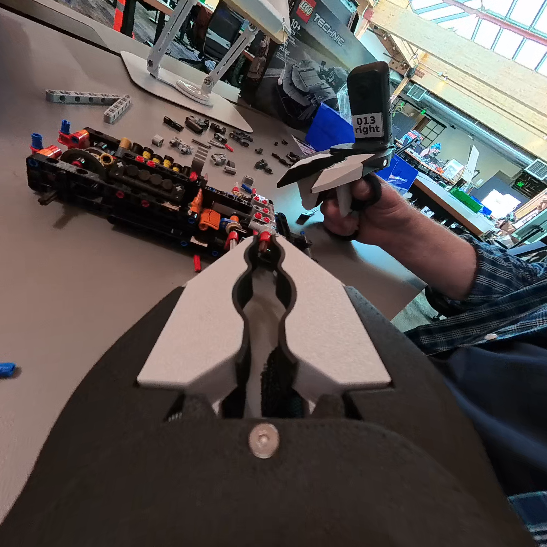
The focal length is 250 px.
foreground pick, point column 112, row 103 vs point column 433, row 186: point column 112, row 103
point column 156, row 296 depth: 0.158 metres
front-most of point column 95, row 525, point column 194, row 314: point column 95, row 525
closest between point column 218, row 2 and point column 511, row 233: point column 511, row 233
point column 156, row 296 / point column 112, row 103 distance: 0.279 metres
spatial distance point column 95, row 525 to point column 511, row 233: 3.055 metres
